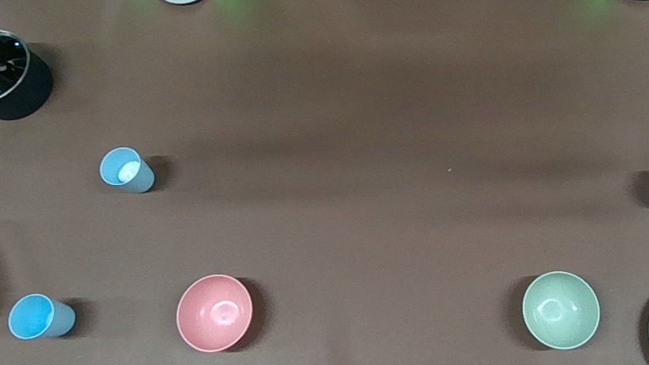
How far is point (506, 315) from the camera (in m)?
1.026
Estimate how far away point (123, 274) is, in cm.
107.1
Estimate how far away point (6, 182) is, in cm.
113.8
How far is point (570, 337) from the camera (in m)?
0.996
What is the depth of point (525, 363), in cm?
99.7
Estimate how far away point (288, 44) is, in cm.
123.7
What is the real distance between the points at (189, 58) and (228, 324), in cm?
58.6
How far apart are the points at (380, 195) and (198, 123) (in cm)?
42.0
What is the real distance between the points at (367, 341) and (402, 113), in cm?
45.8
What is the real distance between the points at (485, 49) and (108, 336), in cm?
93.5
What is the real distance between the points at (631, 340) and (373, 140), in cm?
61.4
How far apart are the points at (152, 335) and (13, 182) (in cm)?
44.7
